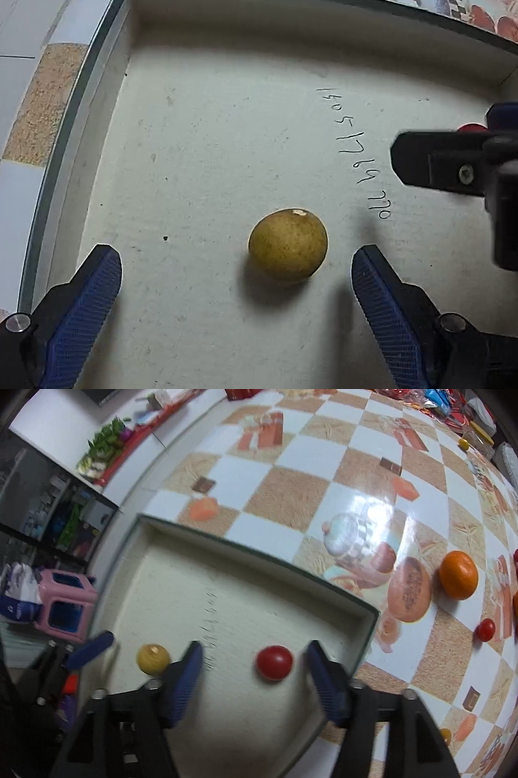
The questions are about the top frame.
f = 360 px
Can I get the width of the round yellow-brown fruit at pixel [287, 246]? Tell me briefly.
The round yellow-brown fruit at pixel [287, 246] has a width of 2.6cm.
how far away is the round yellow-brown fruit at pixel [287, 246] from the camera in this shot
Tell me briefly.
The round yellow-brown fruit at pixel [287, 246] appears at a camera distance of 10.9cm.
